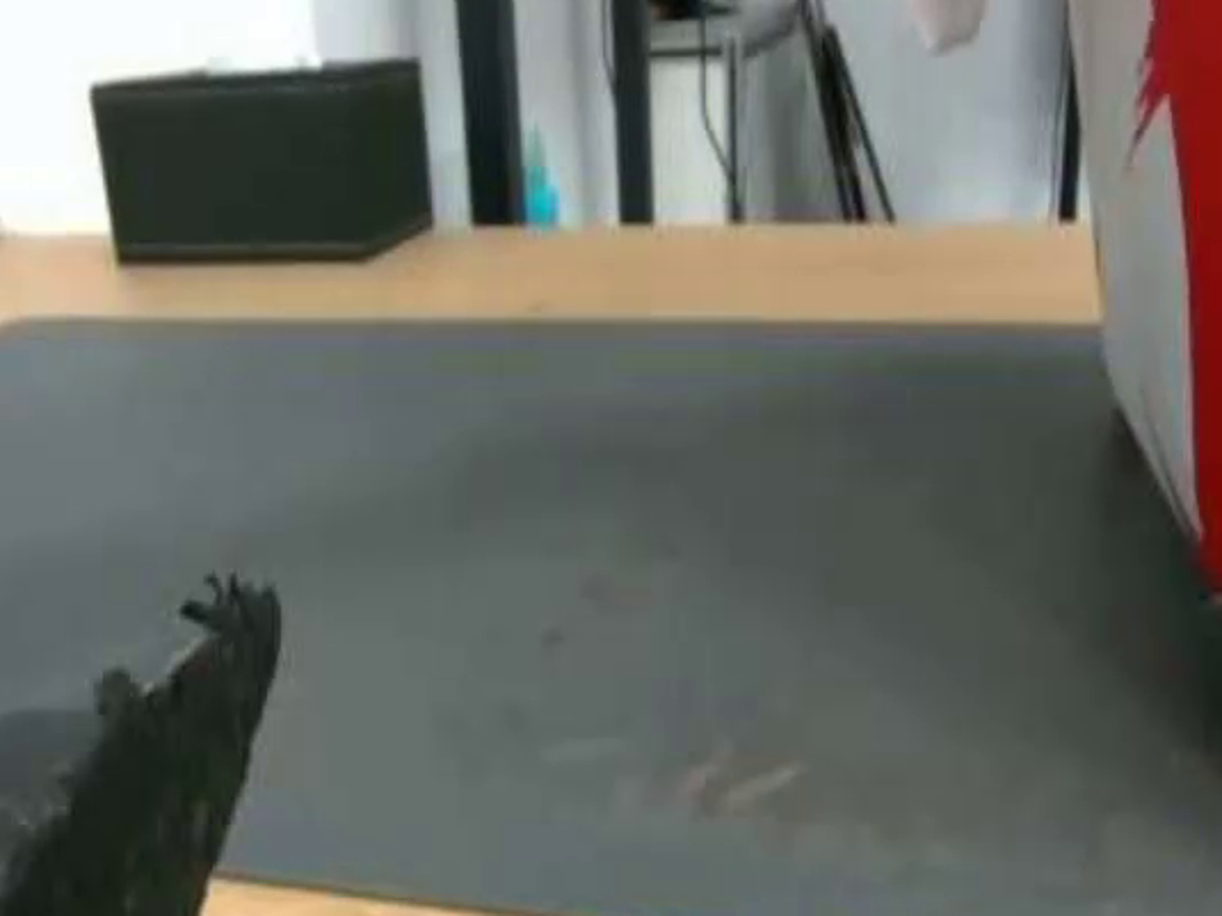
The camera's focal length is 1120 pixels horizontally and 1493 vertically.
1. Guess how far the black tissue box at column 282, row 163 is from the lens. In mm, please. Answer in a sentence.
Along the camera's viewing axis, the black tissue box at column 282, row 163 is 762 millimetres out.
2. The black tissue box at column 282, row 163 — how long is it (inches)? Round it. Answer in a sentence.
The physical length of the black tissue box at column 282, row 163 comes to roughly 9 inches.
